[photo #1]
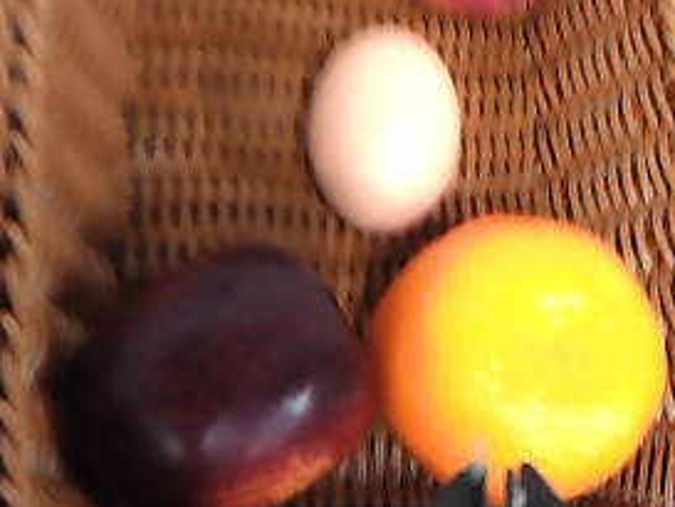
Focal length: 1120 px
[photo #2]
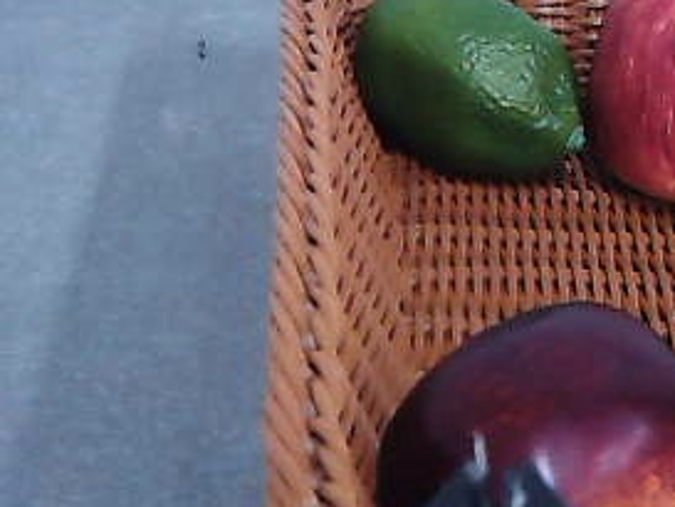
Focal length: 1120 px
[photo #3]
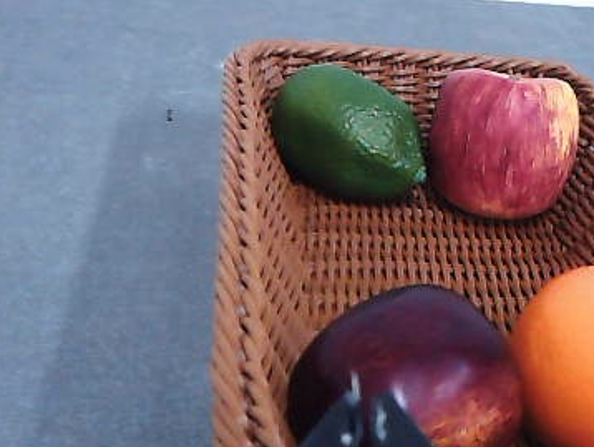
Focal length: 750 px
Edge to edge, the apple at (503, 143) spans 68 mm.
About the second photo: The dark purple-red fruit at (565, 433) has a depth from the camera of 200 mm.
